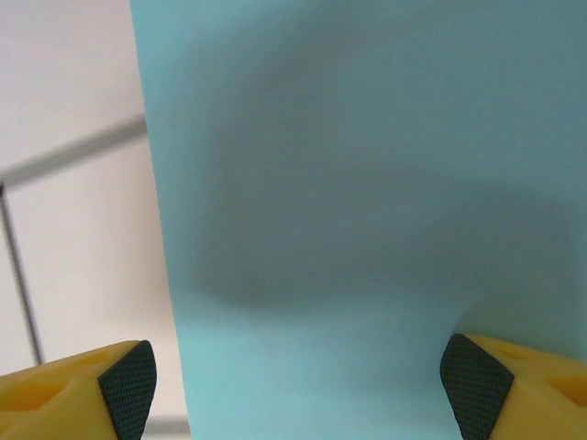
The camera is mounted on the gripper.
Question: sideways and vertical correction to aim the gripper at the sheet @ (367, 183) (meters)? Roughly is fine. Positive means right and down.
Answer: [0.02, -0.04]

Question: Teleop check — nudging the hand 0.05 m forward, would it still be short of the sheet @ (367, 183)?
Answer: no

